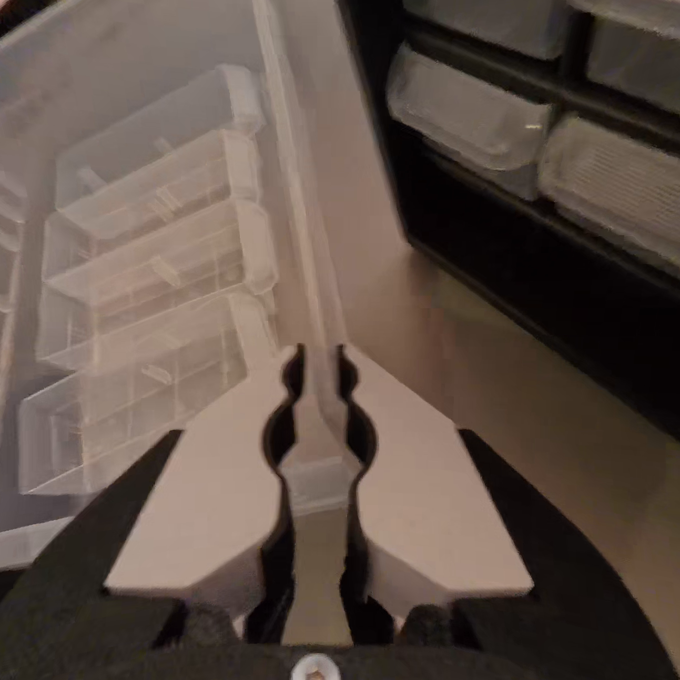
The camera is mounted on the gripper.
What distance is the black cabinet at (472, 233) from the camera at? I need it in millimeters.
I'd say 205 mm.
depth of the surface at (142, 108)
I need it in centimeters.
About 28.8 cm.
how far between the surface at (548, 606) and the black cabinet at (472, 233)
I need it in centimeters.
The distance is about 17.3 cm.
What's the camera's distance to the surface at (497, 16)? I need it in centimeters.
Approximately 11.7 cm.
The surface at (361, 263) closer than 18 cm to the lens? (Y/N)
N
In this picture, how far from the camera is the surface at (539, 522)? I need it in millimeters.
It's roughly 72 mm from the lens.
